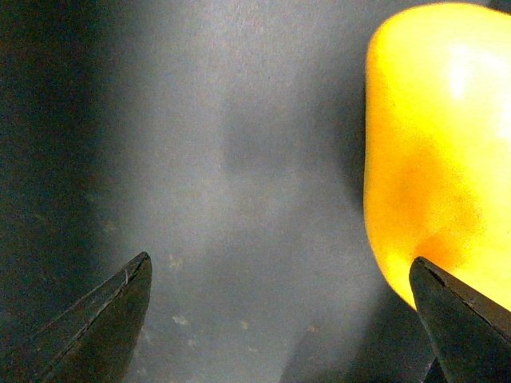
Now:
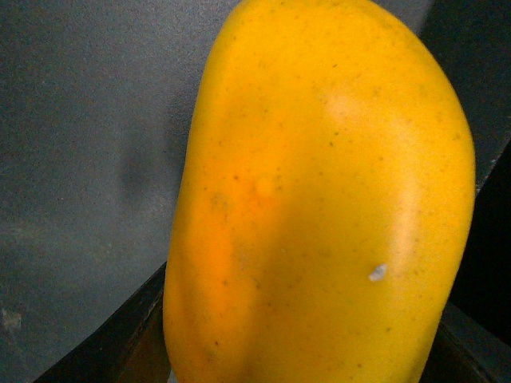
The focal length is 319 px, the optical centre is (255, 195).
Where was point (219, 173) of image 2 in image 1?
[402, 117]
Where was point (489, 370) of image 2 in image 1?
on the gripper
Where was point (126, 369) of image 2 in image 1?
on the gripper
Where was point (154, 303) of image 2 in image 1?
on the gripper
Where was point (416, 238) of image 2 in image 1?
out of view
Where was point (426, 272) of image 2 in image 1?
out of view
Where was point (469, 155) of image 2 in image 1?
out of view
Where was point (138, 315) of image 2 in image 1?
on the gripper
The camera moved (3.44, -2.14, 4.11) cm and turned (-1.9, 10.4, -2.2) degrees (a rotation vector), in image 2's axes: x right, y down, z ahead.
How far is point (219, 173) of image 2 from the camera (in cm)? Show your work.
Same point in image 1: (402, 117)
Lens distortion: small
With the camera's turn undone = (402, 117) rotated by (1.9, -10.4, 2.2) degrees = (340, 115)
Disparity in x = 340 - 219 = 121 px
Pixels from centre = 340 - 255 = 85 px
Depth = (focal length * move right - pixels from centre * move ahead) / disparity = (319 * 3.44 - 85 * 4.11) / 121 = (1097.36 - 349.35) / 121 = 748.01 / 121 = 6.2 cm
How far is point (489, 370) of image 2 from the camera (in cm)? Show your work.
Same point in image 1: it moves with the camera, so can't triangulate
Depth: about 5.8 cm
